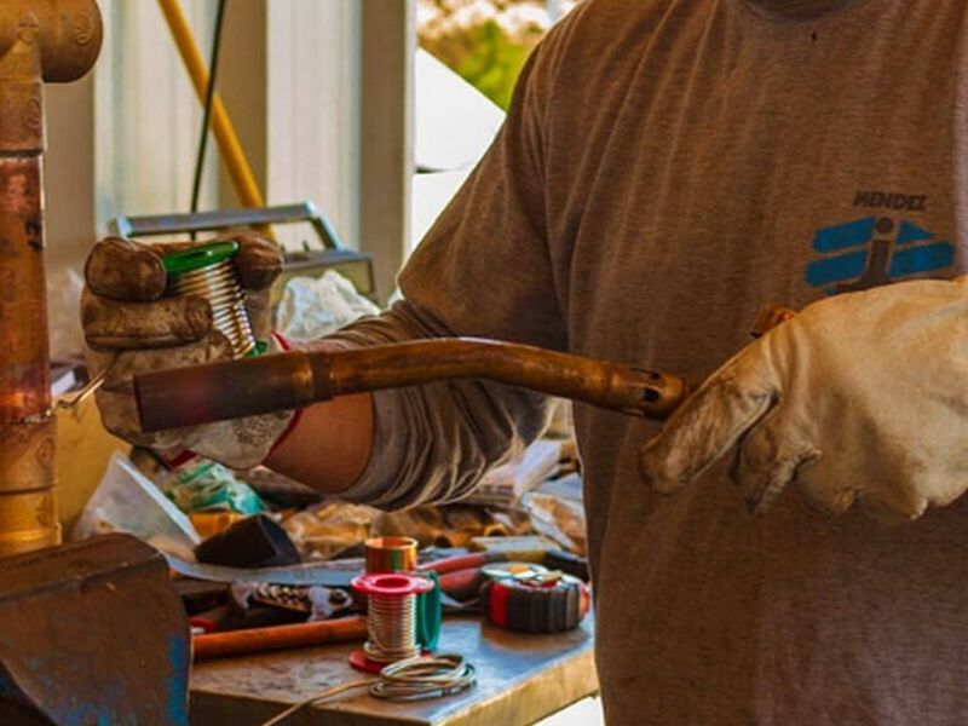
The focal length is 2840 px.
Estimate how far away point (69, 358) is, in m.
2.36
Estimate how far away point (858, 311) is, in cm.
128.8
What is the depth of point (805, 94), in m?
1.45
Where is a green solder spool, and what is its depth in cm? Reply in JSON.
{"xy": [215, 289], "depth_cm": 141.0}
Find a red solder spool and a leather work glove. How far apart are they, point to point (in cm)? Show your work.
Red solder spool: at (389, 618), depth ≈ 172.7 cm
Leather work glove: at (171, 341), depth ≈ 139.2 cm
Difference across the image ≈ 19.2 cm
Depth difference = 172.7 - 139.2 = 33.5 cm
Total distance = √(difference across the image² + depth difference²) = √(19.2² + 33.5²) = 38.6 cm
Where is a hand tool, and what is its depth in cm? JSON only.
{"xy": [277, 638], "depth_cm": 175.7}
